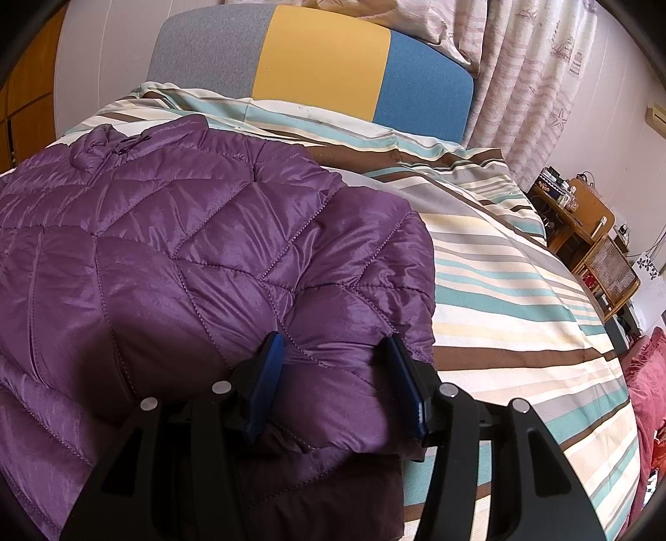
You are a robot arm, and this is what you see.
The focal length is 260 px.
Relative to the camera, is the striped bedcover @ [520, 291] farther off than the purple quilted jacket @ [175, 258]? Return JSON.
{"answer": true}

What's the range from the camera to the spot at [441, 96]? [cm] Return JSON.
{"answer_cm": 67.2}

I need to know which is nearer the camera, the spot at [393, 364] or the headboard @ [321, 58]. Return JSON.
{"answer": "spot at [393, 364]"}

Is the camera more than 4.2 centimeters away from the spot at [342, 364]? Return JSON.
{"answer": true}

Estimate the distance that separates the striped bedcover @ [520, 291] and the purple quilted jacket @ [175, 258]. [cm] Return JSON.
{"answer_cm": 28.2}

Which is farther out, the spot at [123, 199] or the spot at [513, 293]? Return JSON.
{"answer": "spot at [513, 293]"}

